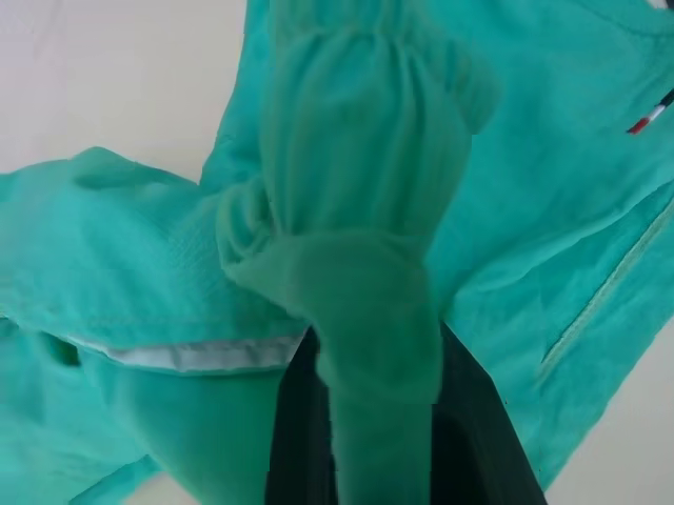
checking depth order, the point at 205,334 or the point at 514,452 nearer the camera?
The point at 514,452

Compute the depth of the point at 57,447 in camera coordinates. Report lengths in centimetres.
14.2 cm

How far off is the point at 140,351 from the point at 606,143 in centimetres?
16.1 cm

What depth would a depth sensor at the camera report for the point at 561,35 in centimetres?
14.6 cm

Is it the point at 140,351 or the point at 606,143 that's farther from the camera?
The point at 606,143

